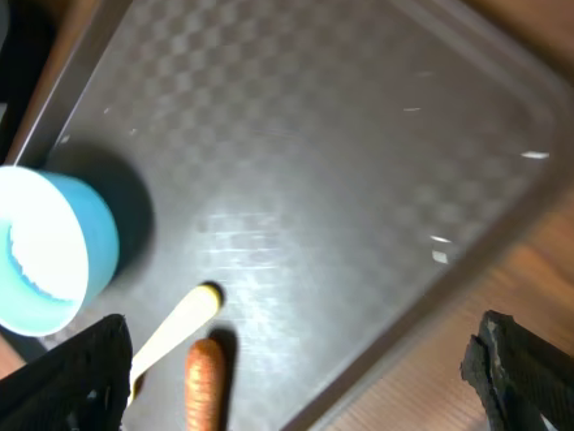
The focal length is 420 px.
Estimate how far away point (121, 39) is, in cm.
29.7
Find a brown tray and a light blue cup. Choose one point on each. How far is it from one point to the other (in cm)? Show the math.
Brown tray: pixel (323, 138), depth: about 26.3 cm
Light blue cup: pixel (46, 202), depth: about 33.3 cm
Gap across the image: about 21.9 cm
Depth gap = 33.3 - 26.3 = 7.0 cm
Straight-line distance = sqrt(gap across the image^2 + depth gap^2) = sqrt(21.9^2 + 7.0^2) = 23.0 cm
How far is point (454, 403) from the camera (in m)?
0.263
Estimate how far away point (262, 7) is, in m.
0.264
